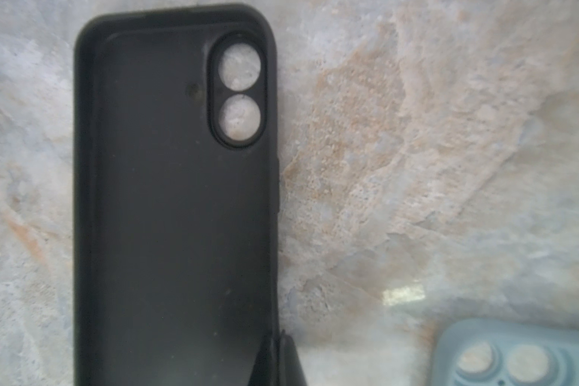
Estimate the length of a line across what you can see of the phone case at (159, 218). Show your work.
Actual span ≈ 8.5 cm
Edges: (74, 218), (276, 218)
Apparent span = 276 - 74 = 202 px
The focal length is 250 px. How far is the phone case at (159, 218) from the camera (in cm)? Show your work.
Distance = focal length × actual span / apparent span = 250 × 8.5 / 202 = 10.5 cm
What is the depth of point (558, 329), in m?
0.084
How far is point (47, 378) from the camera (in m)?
0.121
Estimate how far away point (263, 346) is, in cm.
8.4
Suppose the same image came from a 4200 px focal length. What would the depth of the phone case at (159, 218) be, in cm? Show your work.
Distance = focal length × actual span / apparent span = 4200 × 8.5 / 202 = 176.7 cm
